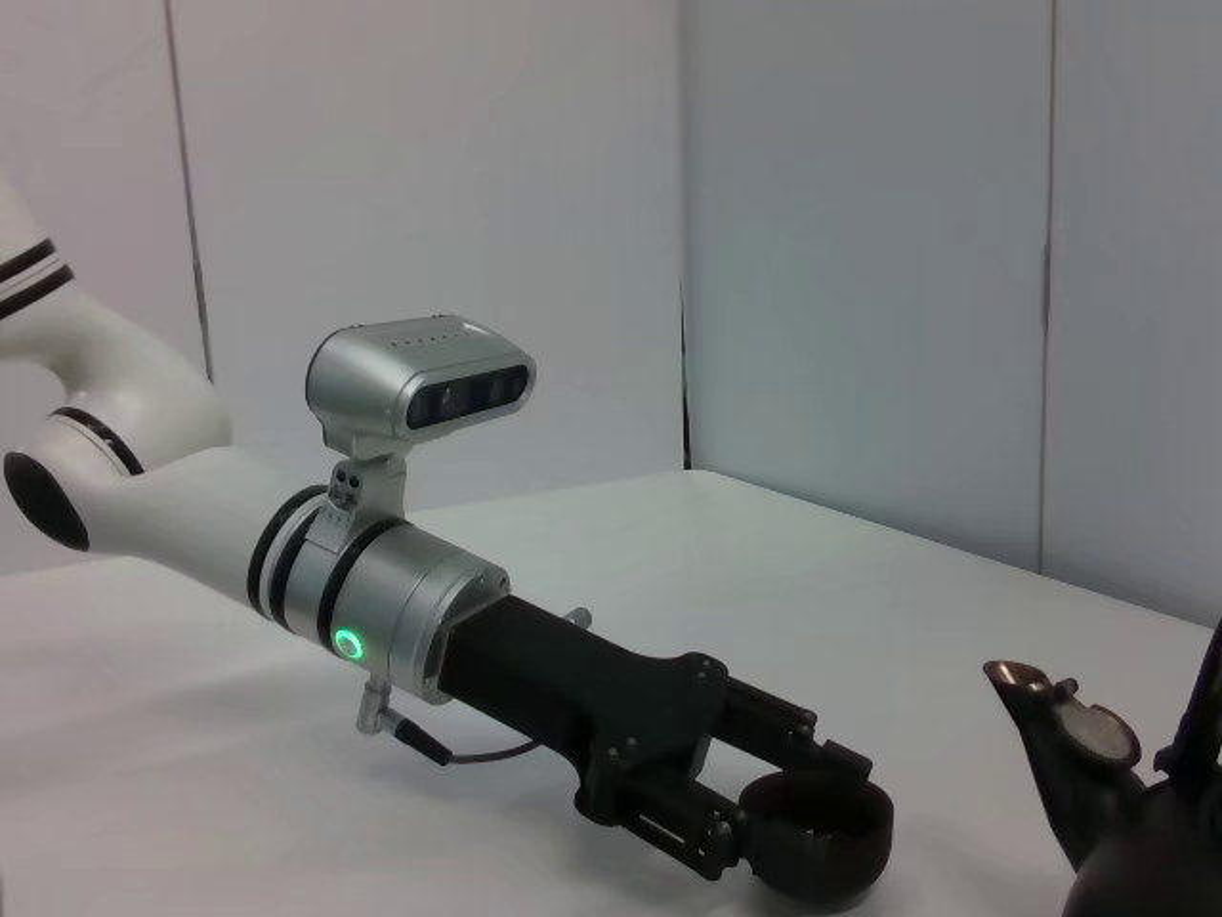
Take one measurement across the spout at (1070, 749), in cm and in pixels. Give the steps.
Physical span ≈ 2.7 cm
Edge pixels: (1032, 766), (1126, 726)
Apparent span = √((1126 - 1032)² + (766 - 726)²) = 102 px
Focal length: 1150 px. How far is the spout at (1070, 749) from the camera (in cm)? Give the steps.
Depth = focal length × physical span / apparent span = 1150 × 2.7 / 102 = 30.4 cm
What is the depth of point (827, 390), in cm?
88.3
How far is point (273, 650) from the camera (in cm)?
63.5
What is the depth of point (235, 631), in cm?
66.9
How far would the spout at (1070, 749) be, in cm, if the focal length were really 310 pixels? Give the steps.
Depth = focal length × physical span / apparent span = 310 × 2.7 / 102 = 8.2 cm
